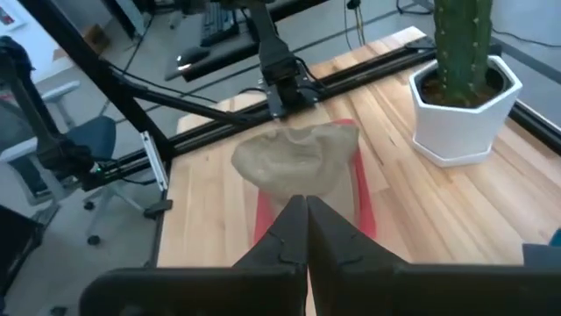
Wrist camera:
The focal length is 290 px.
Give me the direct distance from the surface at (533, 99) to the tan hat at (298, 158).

About 186.4 centimeters

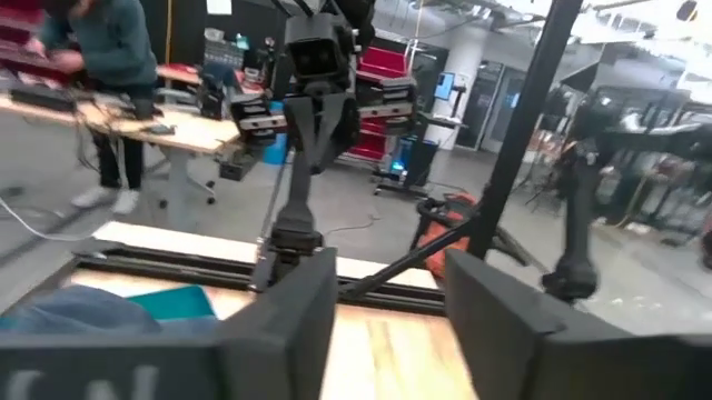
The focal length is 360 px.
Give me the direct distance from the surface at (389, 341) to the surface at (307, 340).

About 63.0 centimeters

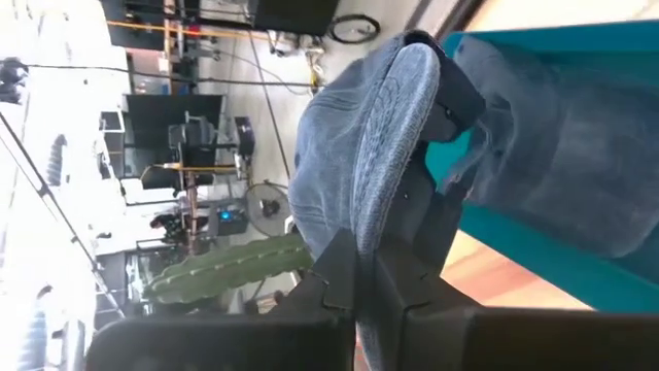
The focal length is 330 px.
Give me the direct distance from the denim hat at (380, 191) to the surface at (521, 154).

About 23.8 centimeters

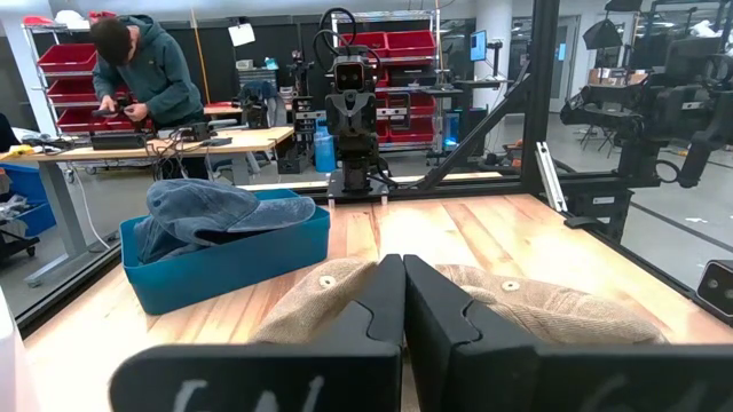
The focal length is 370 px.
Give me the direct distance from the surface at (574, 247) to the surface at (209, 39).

About 555.2 centimeters

